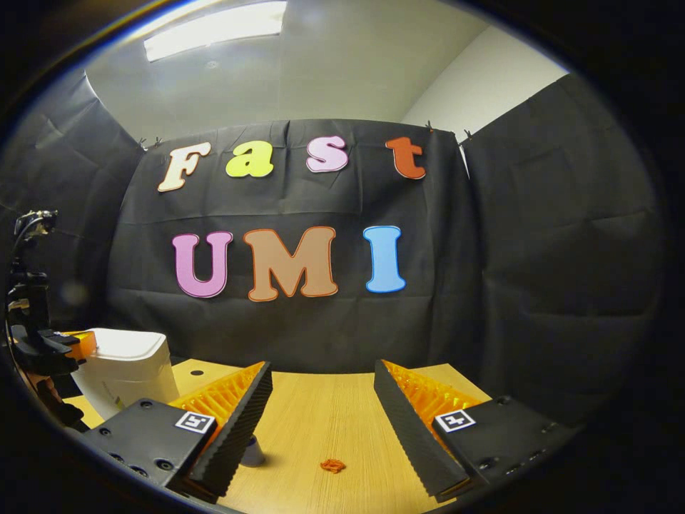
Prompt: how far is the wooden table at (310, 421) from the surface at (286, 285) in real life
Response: Roughly 22.8 in.

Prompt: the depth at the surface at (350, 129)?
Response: Roughly 42.6 in.

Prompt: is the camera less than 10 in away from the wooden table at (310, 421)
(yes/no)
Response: No.

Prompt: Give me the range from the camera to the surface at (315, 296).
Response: Roughly 35.1 in.

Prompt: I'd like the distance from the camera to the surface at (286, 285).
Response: Roughly 35.0 in.

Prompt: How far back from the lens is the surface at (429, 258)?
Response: Roughly 38.1 in.

